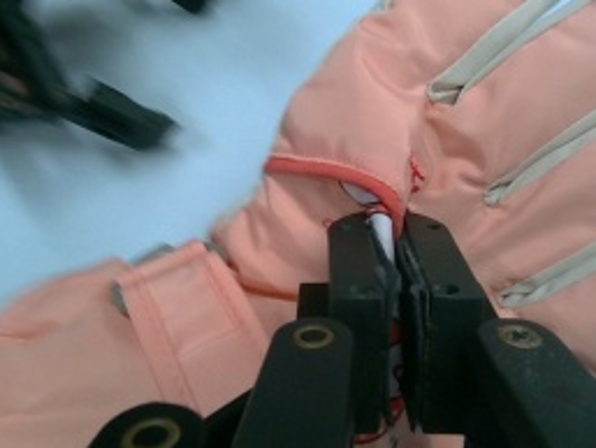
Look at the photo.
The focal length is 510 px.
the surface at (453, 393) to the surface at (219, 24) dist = 26.0 cm
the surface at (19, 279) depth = 22.9 cm
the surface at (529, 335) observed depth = 6.9 cm
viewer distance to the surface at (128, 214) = 23.6 cm
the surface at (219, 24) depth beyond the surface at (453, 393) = 20.9 cm
